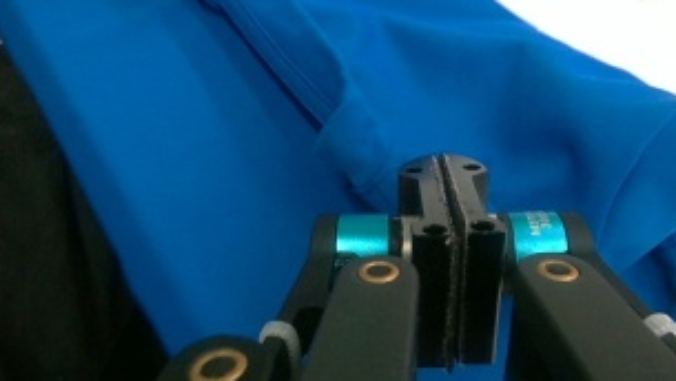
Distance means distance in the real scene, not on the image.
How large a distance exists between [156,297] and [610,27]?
0.693ft

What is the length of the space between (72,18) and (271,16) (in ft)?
0.27

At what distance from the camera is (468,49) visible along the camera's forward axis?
0.17 meters

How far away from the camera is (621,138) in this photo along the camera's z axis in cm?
13.9

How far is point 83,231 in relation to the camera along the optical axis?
32.6 cm

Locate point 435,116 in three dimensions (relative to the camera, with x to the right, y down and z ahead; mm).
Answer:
(34, -26, 165)

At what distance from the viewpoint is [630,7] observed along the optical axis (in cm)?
21.1

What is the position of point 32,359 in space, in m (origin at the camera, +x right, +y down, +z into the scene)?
(-0.160, 0.089, 0.269)

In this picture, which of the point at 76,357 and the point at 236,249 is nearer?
the point at 236,249

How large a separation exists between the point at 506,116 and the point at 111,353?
0.27 metres

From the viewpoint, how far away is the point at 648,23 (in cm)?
20.5

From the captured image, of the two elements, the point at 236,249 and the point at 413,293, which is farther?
the point at 236,249

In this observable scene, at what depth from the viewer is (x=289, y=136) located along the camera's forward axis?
17.1 cm

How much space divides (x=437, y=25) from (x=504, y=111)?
4.3 cm

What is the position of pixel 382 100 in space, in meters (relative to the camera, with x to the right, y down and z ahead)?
(0.016, -0.031, 0.166)

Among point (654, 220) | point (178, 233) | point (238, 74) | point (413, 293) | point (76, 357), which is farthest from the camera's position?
point (76, 357)

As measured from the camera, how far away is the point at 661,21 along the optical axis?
0.21m

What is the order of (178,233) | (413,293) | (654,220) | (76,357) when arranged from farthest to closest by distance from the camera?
(76,357) > (178,233) > (654,220) > (413,293)

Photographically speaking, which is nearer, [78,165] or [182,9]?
[78,165]

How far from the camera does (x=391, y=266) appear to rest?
0.242 ft

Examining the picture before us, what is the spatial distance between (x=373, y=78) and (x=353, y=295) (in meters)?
0.12

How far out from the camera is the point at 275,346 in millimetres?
66

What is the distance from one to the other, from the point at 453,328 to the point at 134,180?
12.0 centimetres
